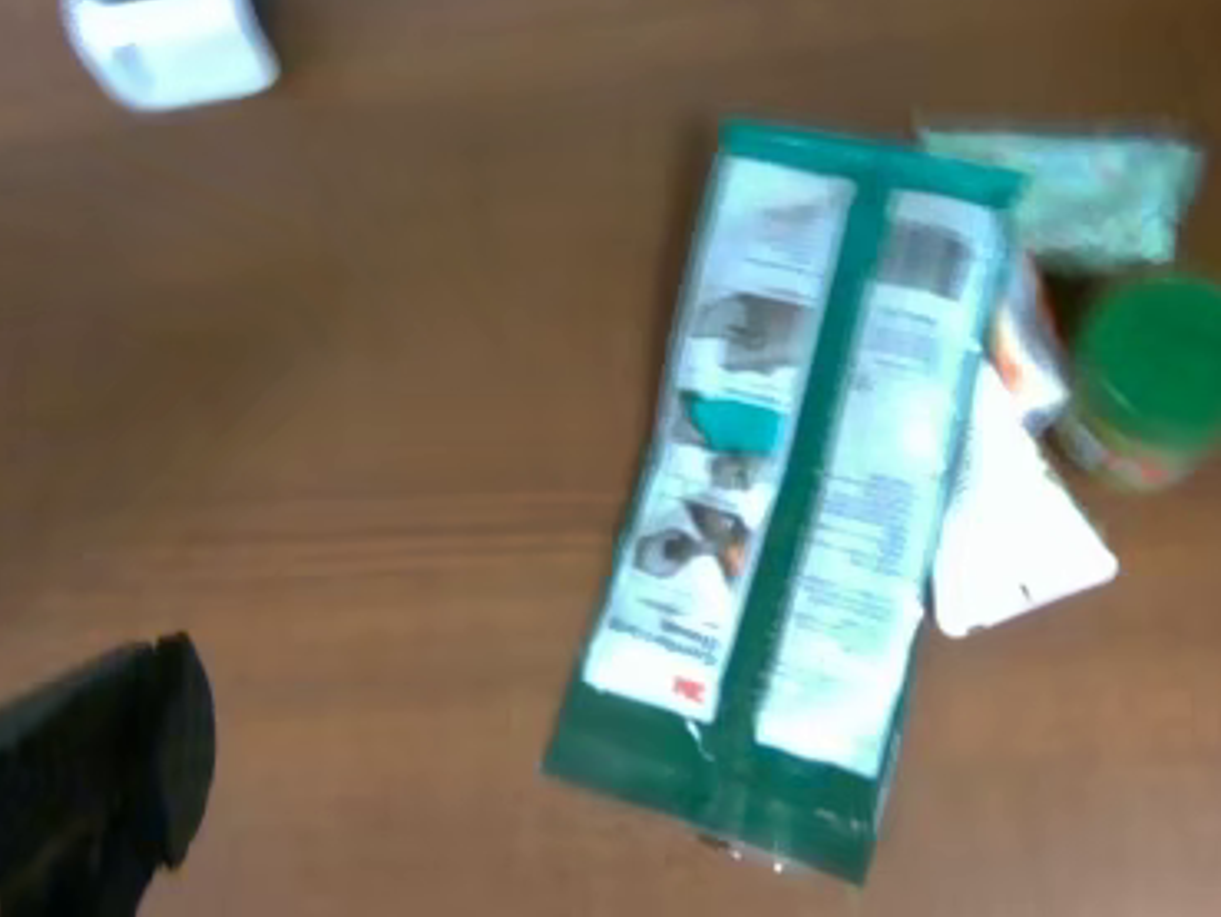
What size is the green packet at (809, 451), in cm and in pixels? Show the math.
Physical size ≈ 29.9 cm
Endpoints: (702, 828), (896, 146)
Size in the image = √((896 - 702)² + (828 - 146)²) = 709 px
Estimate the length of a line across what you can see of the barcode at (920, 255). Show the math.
Physical size ≈ 3.5 cm
Endpoints: (888, 247), (968, 269)
Size in the image = √((968 - 888)² + (269 - 247)²) = 83 px
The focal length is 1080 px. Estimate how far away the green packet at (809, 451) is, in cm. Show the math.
Distance = focal length · physical size / size in the image = 1080 · 29.9 / 709 = 45.5 cm
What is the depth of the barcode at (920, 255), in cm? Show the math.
Distance = focal length · physical size / size in the image = 1080 · 3.5 / 83 = 45.5 cm
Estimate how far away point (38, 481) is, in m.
0.52
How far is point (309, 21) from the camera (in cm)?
63.8
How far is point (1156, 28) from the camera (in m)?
0.58
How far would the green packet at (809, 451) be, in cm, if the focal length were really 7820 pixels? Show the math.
Distance = focal length · physical size / size in the image = 7820 · 29.9 / 709 = 329.8 cm
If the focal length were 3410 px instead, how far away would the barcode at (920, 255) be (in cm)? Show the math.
Distance = focal length · physical size / size in the image = 3410 · 3.5 / 83 = 143.8 cm
